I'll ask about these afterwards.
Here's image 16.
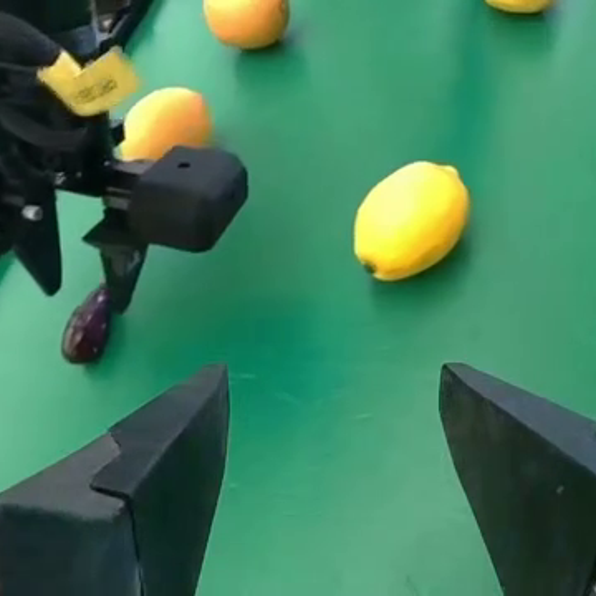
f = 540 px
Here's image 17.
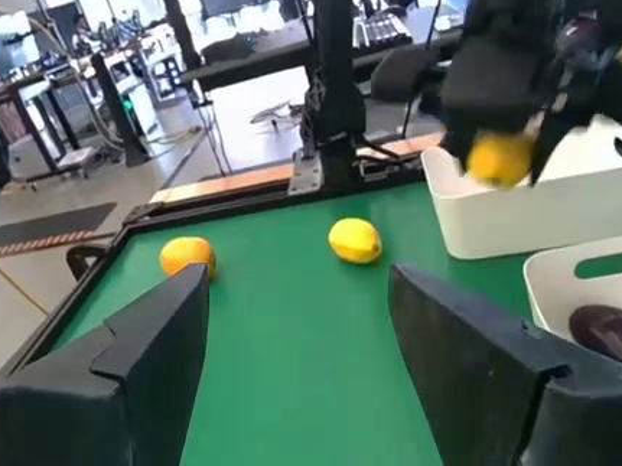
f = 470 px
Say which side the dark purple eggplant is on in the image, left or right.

right

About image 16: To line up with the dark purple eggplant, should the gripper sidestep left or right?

left

